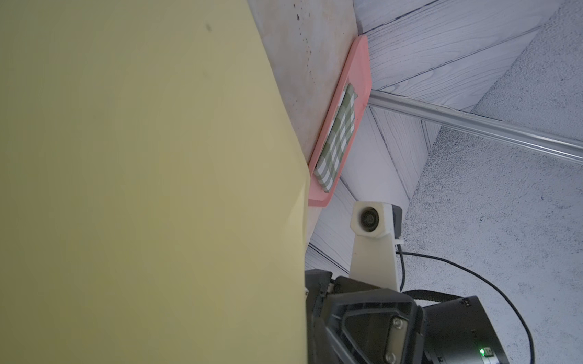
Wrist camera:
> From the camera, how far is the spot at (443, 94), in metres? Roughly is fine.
approximately 0.52 metres
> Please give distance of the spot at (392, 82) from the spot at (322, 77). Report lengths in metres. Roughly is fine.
approximately 0.29 metres
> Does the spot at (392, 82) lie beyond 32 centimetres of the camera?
yes
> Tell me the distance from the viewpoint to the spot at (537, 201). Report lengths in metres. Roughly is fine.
approximately 0.50 metres
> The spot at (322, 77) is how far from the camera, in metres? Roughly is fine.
approximately 0.35 metres
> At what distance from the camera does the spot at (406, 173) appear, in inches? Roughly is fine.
approximately 24 inches
